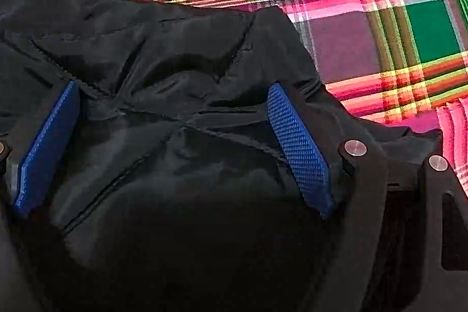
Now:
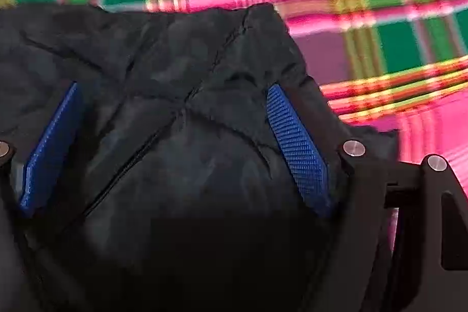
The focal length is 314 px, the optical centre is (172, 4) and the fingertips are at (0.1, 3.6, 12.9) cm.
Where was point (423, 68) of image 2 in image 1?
[461, 54]
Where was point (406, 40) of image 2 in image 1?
[438, 21]
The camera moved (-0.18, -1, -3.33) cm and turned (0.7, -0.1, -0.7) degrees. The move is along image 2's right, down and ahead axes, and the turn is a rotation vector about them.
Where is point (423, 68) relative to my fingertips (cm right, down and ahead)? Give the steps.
Match in image 1: (461, 54)
Lens distortion: too large to triangulate
Estimated depth ≈ 15.8 cm
Right of the camera ≈ 16.8 cm
Down from the camera ≈ 4.3 cm
Offset = (right, down, depth) − fingertips = (16.8, 4.3, 15.8) − (0.1, 3.6, 12.9) = (16.7, 0.7, 2.9) cm
Is that point where the fingertips would close? no
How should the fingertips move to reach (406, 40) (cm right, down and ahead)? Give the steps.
Match in image 1: (438, 21)
Lens distortion: too large to triangulate
Estimated depth ≈ 17.1 cm
Right of the camera ≈ 16.0 cm
Down from the camera ≈ 2.4 cm
Offset = (right, down, depth) − fingertips = (16.0, 2.4, 17.1) − (0.1, 3.6, 12.9) = (15.9, -1.2, 4.2) cm
Is that point where the fingertips would close? no
